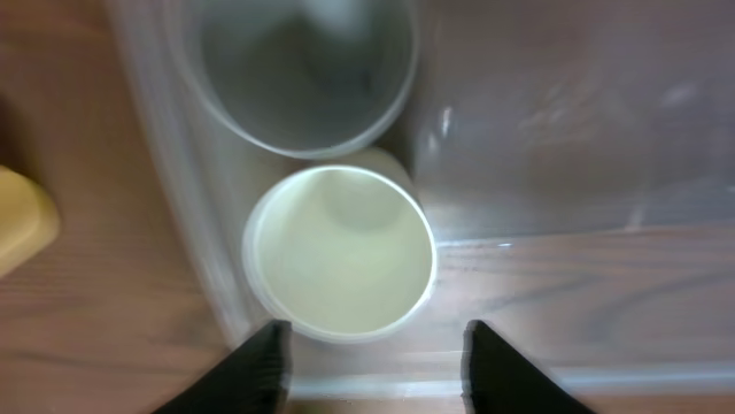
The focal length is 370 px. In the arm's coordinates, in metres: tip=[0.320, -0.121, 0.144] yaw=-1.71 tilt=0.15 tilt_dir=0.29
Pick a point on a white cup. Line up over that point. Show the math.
White cup: at (325, 289)
Spot straight below the gripper: (386, 188)
Gap right in the picture ≈ -0.025 m
Gap up in the picture ≈ -0.027 m
Picture right, in the arm's axes = (cos(yaw), sin(yaw)) = (cos(-1.71), sin(-1.71)) = (-0.139, -0.990)
Picture up, in the arm's axes = (-sin(yaw), cos(yaw)) = (0.990, -0.139)
Move = gap right × picture right + gap up × picture up = -0.025 × (-0.139, -0.990) + (-0.027) × (0.990, -0.139) = (-0.023, 0.029) m
New position = tip + move = (0.320, -0.121) + (-0.023, 0.029) = (0.297, -0.092) m
Distance to move = √((-0.023)² + 0.029²) = 0.037 m
Lined up before moving (within 0.02 m)? 0.037 ≥ 0.02, so no
